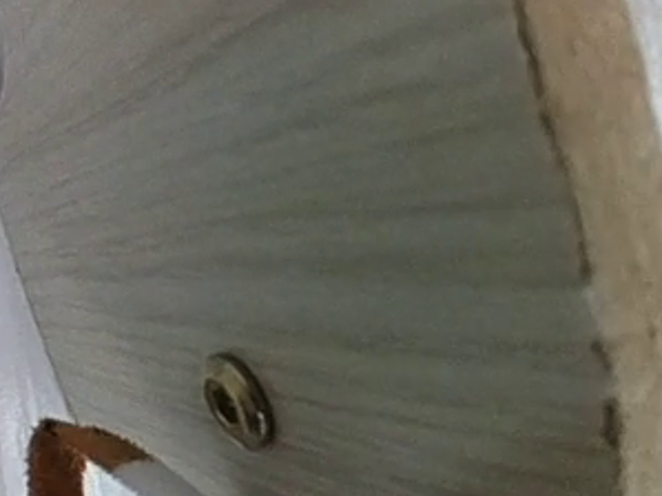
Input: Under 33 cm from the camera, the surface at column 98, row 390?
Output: yes
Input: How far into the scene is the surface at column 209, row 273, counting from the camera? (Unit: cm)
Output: approx. 8 cm
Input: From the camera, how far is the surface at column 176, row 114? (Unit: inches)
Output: approx. 3 in
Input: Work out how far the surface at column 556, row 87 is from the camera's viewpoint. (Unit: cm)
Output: approx. 4 cm
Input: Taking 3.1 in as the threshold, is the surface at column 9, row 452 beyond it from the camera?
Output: yes
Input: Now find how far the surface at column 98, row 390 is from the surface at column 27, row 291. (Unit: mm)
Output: approx. 37 mm
